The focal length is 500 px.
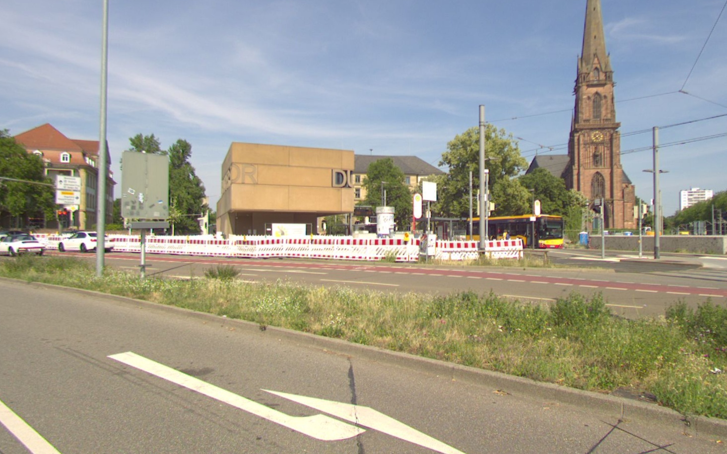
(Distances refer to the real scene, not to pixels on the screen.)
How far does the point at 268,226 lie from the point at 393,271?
76.6ft

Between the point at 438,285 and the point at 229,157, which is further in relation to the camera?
the point at 229,157

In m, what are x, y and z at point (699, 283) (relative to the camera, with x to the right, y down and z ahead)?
(9.97, 1.63, 14.20)

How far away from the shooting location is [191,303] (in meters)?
8.86

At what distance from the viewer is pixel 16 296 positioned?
460 inches

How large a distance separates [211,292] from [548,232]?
3571cm

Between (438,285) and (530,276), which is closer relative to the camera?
(438,285)

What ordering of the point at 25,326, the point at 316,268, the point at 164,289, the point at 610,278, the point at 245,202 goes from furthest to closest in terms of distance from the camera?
the point at 245,202
the point at 316,268
the point at 610,278
the point at 164,289
the point at 25,326

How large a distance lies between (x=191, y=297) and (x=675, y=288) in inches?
473

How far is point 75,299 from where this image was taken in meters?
10.8

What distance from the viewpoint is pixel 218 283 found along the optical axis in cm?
1175

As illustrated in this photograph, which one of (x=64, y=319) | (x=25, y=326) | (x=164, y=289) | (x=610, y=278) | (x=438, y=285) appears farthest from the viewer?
(x=610, y=278)

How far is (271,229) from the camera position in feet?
131

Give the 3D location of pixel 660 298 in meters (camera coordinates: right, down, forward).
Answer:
(6.64, 1.57, 10.75)

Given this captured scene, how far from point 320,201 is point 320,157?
3206 mm

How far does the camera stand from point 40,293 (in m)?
12.2

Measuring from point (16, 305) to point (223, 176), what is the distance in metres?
33.7

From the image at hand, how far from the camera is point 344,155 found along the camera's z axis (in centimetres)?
3819

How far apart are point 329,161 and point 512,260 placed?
20.6 m

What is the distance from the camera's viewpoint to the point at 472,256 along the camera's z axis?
25.5 metres

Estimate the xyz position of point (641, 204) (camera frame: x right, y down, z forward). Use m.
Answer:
(16.80, -1.32, 29.10)

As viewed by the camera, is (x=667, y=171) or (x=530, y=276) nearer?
(x=530, y=276)

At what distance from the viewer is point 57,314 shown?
9070 millimetres
